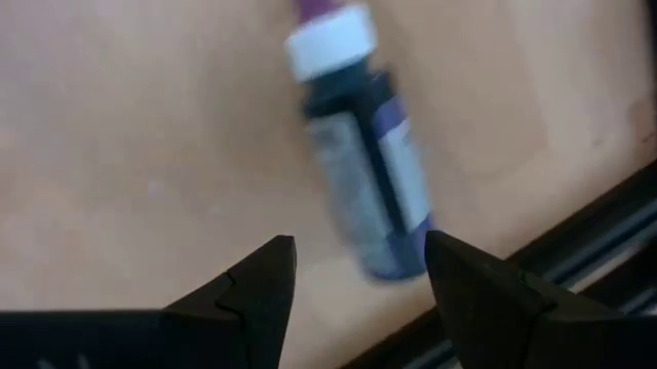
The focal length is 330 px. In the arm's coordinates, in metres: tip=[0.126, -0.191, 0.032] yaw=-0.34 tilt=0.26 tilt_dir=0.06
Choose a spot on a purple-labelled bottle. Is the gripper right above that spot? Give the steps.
Purple-labelled bottle: at (359, 127)
Going straight down, the gripper lands at: (352, 230)
Gap right in the picture: about 0.000 m
Gap up in the picture: about 0.037 m
Picture right, in the arm's axes = (cos(yaw), sin(yaw)) = (cos(-0.34), sin(-0.34)) = (0.943, -0.333)
Picture up, in the arm's axes = (-sin(yaw), cos(yaw)) = (0.333, 0.943)
Move = gap right * picture right + gap up * picture up = 0.000 * (0.943, -0.333) + 0.037 * (0.333, 0.943) = (0.012, 0.035) m
Goal = tip + move = (0.126, -0.191) + (0.012, 0.035) = (0.138, -0.156) m
Length of the move = sqrt(0.012^2 + 0.035^2) = 0.037 m
Lined up (within 0.02 m)? 0.037 >= 0.02, so no
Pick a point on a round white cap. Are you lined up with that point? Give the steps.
Round white cap: at (330, 44)
Going straight down, the gripper lands at: (352, 230)
Gap right in the picture: about -0.010 m
Gap up in the picture: about 0.060 m
Picture right, in the arm's axes = (cos(yaw), sin(yaw)) = (cos(-0.34), sin(-0.34)) = (0.943, -0.333)
Picture up, in the arm's axes = (-sin(yaw), cos(yaw)) = (0.333, 0.943)
Move = gap right * picture right + gap up * picture up = -0.010 * (0.943, -0.333) + 0.060 * (0.333, 0.943) = (0.011, 0.060) m
Goal = tip + move = (0.126, -0.191) + (0.011, 0.060) = (0.137, -0.131) m
Length of the move = sqrt(0.011^2 + 0.060^2) = 0.061 m
Lined up (within 0.02 m)? 0.061 >= 0.02, so no
